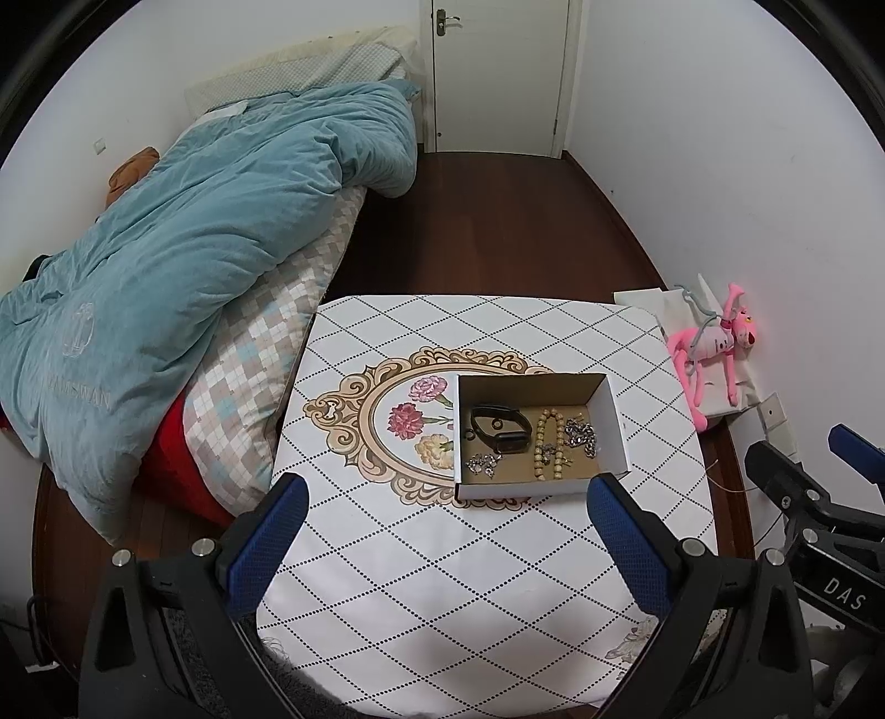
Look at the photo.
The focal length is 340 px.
A speaker who always confuses left and right asks for 'the left one' of the pink plush toy and the black watch in this picture. Which do they actually want, the black watch or the pink plush toy?
Answer:
The pink plush toy.
Suppose a pointer is wrongly resting on the pink plush toy instead of the black watch. To fix it, should it slide right or left in the picture?
Answer:
Left.
Someone ordered these by distance from the lens, farthest first: the black watch, then the pink plush toy. Is that wrong or correct?
Answer:
Wrong.
Which side of the cardboard box near (588, 392) would you tap to send it away from the middle of the picture, left or right?
Answer:
Left.
